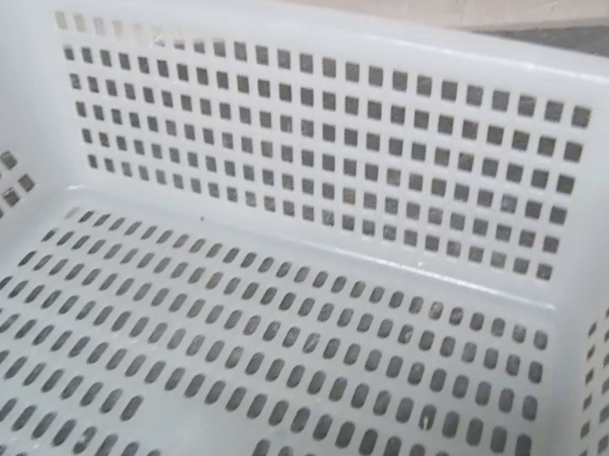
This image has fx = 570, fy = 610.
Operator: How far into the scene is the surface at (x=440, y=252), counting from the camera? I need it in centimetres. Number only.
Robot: 25.1
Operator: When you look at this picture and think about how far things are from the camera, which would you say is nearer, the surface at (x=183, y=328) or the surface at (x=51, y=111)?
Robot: surface at (x=183, y=328)
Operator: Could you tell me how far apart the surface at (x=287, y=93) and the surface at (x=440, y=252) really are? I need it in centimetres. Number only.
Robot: 9.5
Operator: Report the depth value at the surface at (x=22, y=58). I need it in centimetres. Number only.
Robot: 29.6
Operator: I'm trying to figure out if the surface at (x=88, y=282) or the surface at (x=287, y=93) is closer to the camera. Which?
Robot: surface at (x=287, y=93)
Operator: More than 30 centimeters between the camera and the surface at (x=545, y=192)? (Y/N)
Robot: N
